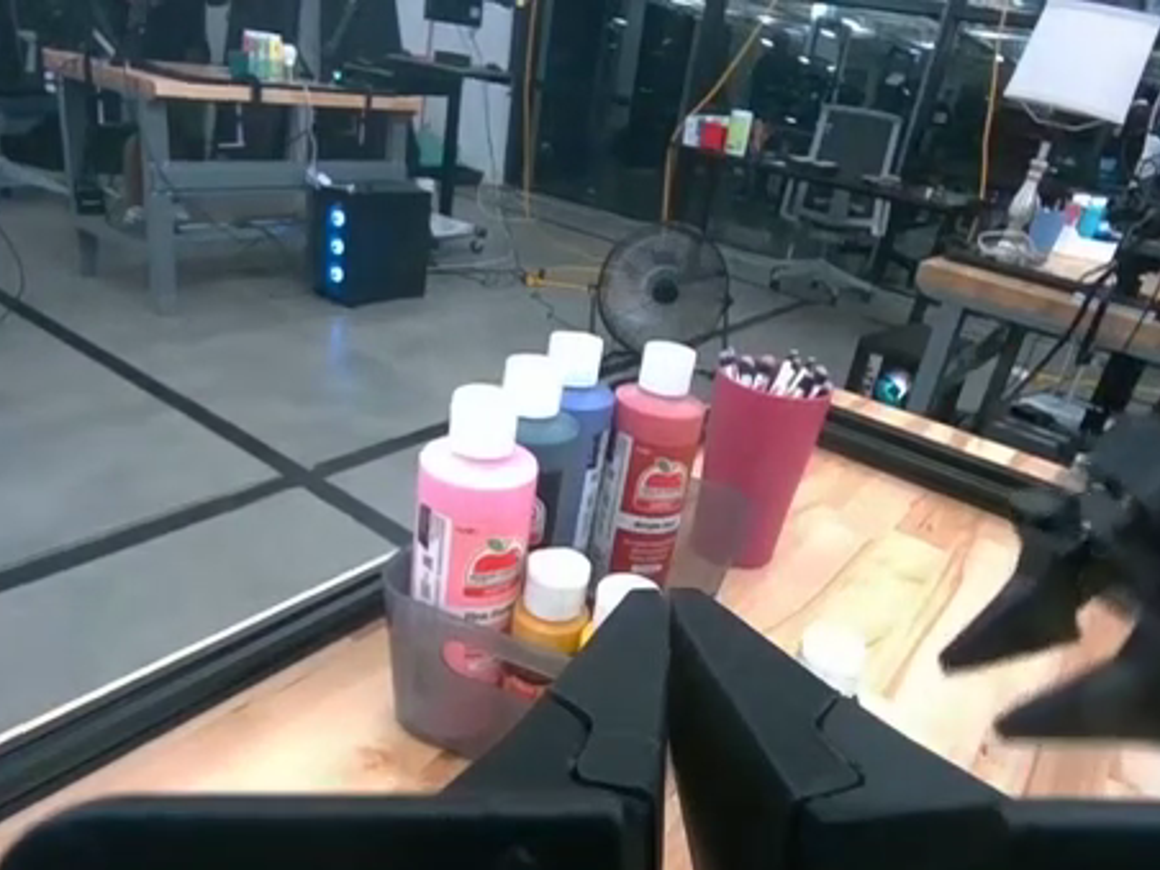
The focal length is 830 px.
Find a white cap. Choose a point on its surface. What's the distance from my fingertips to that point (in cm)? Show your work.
Where the fingertips would meet: at (680, 615), depth: about 11.0 cm
White cap: at (560, 568), depth: about 34.6 cm
Forward = object depth - fingertip depth = 34.6 - 11.0 = 23.6 cm
Right of the fingertips: about -2.8 cm
Down from the fingertips: about 2.2 cm
Straight-line distance = sqrt(forward^2 + right^2 + down^2) = sqrt(23.6^2 + (-2.8)^2 + 2.2^2) = 23.9 cm
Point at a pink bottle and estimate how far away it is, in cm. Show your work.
Location: (476, 483)
Opposite edges: (461, 617), (487, 385)
Size in pixels = sqrt((487 - 461)^2 + (617 - 385)^2) = 233 px
Physical size: about 9.9 cm
Distance = focal length * physical size / size in pixels = 830 * 9.9 / 233 = 35.3 cm
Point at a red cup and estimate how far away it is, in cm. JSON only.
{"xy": [766, 424], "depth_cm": 51.9}
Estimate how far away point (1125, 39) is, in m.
1.701
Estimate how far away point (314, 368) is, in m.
2.950
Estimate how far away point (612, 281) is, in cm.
338.1
